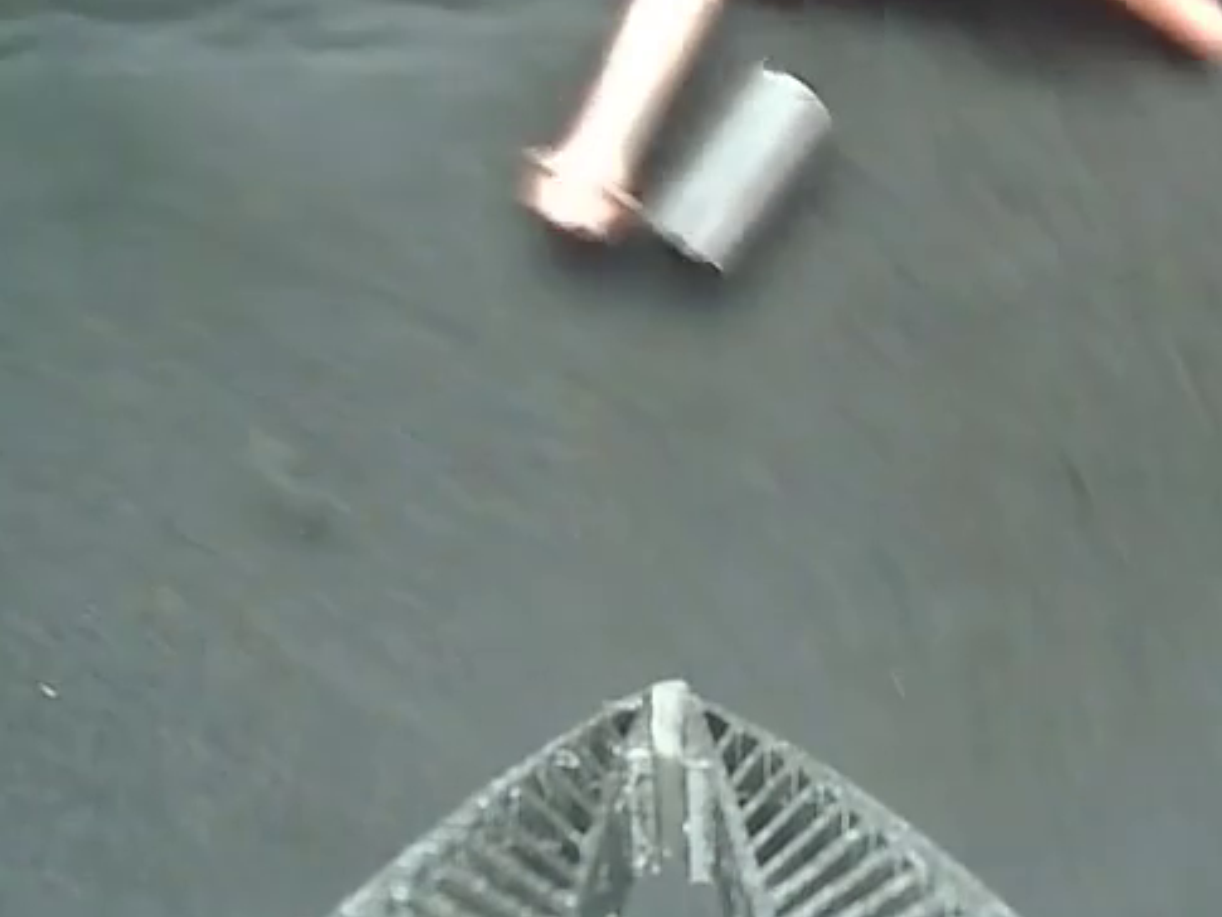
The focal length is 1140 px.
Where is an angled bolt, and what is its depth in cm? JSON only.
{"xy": [618, 119], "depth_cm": 19.9}
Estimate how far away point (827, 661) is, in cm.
23.6
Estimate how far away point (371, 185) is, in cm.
21.4
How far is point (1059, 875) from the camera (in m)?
0.25
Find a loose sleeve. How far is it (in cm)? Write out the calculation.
Pixel: (744, 167)
Endpoints: (675, 251), (802, 81)
Size in the image = √((802 − 675)² + (251 − 81)²) = 212 px
Actual size ≈ 3.8 cm
Depth = focal length × actual size / size in the image = 1140 × 3.8 / 212 = 20.4 cm
